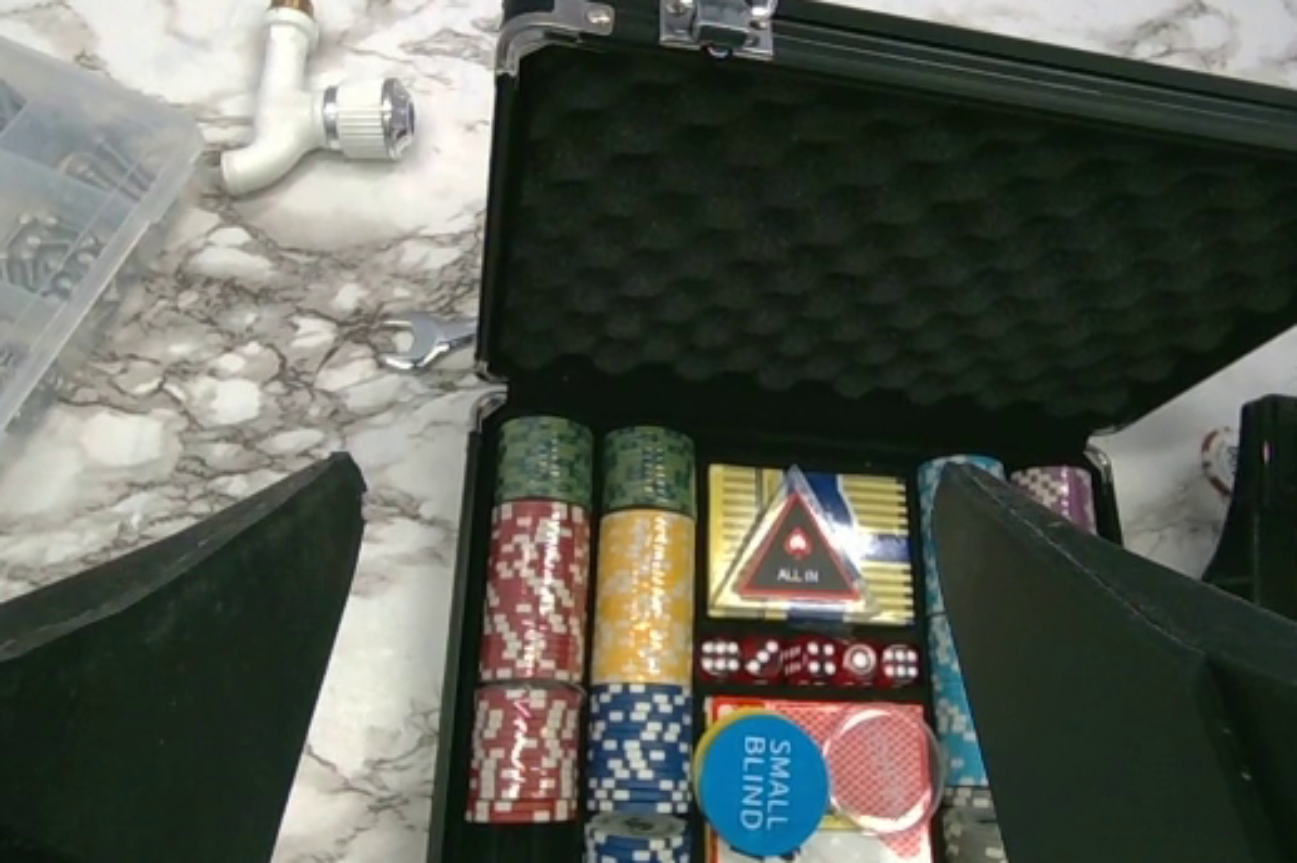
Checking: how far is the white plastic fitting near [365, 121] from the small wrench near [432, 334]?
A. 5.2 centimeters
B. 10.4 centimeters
B.
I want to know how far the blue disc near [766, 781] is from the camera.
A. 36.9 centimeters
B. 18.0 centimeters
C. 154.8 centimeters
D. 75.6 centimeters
A.
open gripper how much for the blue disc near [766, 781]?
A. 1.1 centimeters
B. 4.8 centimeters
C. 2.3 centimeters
B.
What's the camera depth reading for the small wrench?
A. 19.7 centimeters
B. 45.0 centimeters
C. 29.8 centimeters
B.
